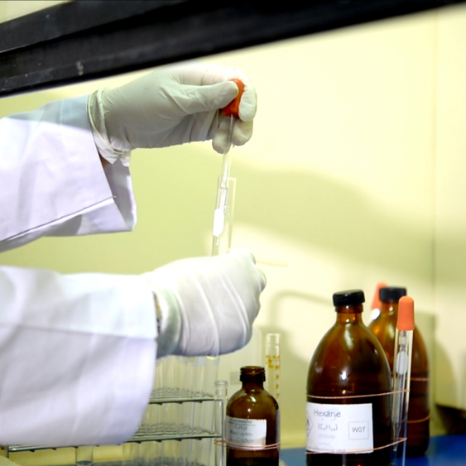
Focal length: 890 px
Estimate the actual length of the glass pipette at (225, 184).
(1) 16.5 cm
(2) 27.0 cm
(3) 44.4 cm
1
Report the depth value at the glass pipette at (225, 184).
(1) 136.7 cm
(2) 83.3 cm
2
What is the direct line distance between the white latex glove at (172, 109) and the brown glass bottle at (416, 369)?
(1) 38.9 cm
(2) 20.5 cm
1
So how long's the brown glass bottle at (416, 369)?
(1) 8.4 cm
(2) 17.7 cm
2
